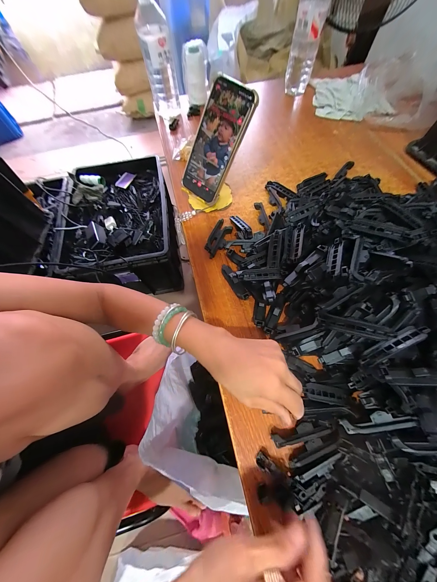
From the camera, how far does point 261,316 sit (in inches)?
12.27

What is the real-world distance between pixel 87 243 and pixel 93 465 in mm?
774

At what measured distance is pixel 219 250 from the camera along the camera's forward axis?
14.47 inches

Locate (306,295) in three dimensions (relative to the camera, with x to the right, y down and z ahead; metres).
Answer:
(0.126, 0.007, 0.286)

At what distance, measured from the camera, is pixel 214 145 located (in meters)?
0.337

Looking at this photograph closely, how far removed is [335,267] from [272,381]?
16.2cm

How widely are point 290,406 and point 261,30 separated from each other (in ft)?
4.508

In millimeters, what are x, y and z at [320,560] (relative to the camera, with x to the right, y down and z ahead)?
(77, 203, 151)

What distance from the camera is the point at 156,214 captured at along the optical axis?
868 mm

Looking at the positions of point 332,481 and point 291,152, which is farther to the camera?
point 291,152

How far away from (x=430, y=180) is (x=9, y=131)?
2.740 metres

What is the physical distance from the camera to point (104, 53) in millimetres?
1479

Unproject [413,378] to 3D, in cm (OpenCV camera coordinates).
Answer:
(20.0, 9.0, 20.6)

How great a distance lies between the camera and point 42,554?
0.470ft

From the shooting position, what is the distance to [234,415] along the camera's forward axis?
25.7 centimetres

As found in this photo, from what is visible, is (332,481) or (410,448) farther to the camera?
(332,481)

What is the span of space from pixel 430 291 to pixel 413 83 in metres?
0.848

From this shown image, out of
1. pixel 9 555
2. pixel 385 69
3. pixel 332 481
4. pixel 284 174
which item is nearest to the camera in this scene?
pixel 9 555

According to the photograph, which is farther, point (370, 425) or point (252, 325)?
point (252, 325)

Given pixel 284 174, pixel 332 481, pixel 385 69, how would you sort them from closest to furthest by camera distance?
1. pixel 332 481
2. pixel 284 174
3. pixel 385 69

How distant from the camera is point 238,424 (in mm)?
253

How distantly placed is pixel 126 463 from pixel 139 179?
1074mm

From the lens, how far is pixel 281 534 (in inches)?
6.67
